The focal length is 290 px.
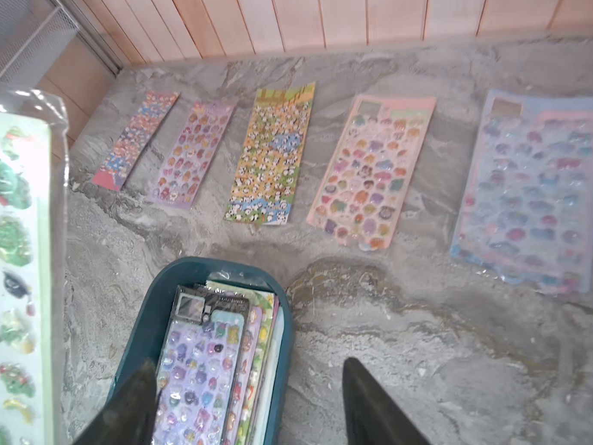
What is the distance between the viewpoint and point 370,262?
325mm

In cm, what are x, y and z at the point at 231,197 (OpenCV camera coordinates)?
(-9.8, -3.4, 41.0)

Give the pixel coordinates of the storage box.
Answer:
(141,314)

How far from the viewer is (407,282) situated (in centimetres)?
30.9

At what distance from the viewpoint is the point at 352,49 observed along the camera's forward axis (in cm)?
46.2

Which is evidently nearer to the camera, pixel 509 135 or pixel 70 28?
pixel 509 135

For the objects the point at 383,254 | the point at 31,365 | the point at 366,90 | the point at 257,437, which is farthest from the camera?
the point at 366,90

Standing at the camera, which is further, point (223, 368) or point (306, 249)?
point (306, 249)

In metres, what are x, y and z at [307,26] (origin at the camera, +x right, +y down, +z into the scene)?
(0.016, -0.311, 0.490)

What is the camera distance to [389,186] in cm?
35.1

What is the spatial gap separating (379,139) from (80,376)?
1.612ft

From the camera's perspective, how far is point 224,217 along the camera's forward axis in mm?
400

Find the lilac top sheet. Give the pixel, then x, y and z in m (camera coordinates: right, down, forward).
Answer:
(199,382), at (-0.103, 0.155, 0.295)

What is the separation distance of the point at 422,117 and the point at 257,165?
0.22 metres

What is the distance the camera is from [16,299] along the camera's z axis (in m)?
0.11

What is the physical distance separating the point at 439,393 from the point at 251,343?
0.17m

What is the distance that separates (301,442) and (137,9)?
0.72 meters

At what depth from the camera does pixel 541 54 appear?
37.1cm

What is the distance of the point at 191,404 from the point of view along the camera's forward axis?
0.947 feet
